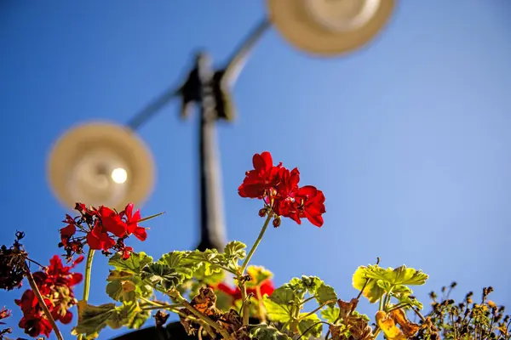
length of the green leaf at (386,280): 2 in
